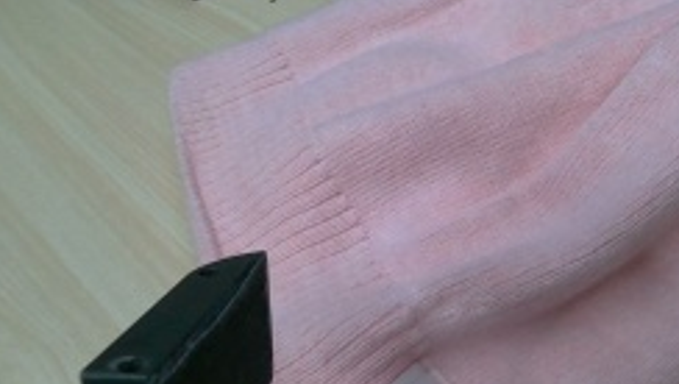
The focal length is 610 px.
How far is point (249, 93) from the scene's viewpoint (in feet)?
0.719

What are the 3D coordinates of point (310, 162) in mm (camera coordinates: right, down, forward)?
(-8, -8, 181)

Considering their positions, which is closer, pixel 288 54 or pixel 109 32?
pixel 288 54

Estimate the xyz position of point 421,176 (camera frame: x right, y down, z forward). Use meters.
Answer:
(0.024, -0.004, 0.173)

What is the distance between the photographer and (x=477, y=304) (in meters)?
0.138

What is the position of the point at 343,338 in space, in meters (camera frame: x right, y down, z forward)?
(0.001, 0.035, 0.142)

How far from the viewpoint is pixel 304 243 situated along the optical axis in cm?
17.5

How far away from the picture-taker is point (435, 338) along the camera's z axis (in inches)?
5.53

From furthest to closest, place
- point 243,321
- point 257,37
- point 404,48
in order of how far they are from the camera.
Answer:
point 257,37 → point 404,48 → point 243,321

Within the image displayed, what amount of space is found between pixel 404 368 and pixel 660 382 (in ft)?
0.207

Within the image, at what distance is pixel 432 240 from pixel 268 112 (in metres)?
0.079

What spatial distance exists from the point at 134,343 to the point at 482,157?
0.392ft

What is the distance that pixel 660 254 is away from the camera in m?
0.146

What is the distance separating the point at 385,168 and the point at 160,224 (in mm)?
97

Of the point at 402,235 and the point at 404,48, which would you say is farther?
the point at 404,48

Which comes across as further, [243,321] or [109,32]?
[109,32]

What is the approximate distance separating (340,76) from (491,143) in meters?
0.060

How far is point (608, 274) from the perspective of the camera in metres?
0.141

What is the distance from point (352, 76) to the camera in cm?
20.2

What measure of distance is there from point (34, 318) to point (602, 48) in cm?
20.5

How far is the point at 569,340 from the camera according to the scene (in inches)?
5.67

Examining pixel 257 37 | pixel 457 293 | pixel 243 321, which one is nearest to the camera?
pixel 243 321

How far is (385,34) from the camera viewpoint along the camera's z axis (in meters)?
0.218
